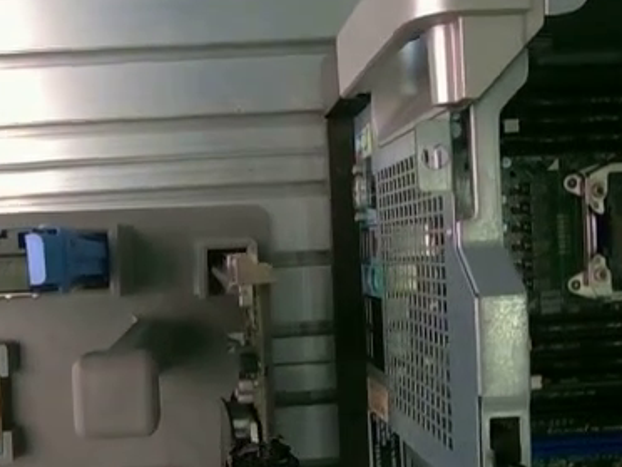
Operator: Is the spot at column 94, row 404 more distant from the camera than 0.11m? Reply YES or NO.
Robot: YES
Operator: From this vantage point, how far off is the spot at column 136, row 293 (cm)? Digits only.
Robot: 35.8
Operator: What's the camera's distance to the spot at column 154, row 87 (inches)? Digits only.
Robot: 14.4
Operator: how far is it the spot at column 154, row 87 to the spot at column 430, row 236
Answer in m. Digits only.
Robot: 0.192
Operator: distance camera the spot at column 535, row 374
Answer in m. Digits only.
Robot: 0.373
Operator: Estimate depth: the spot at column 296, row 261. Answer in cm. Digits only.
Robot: 37.7
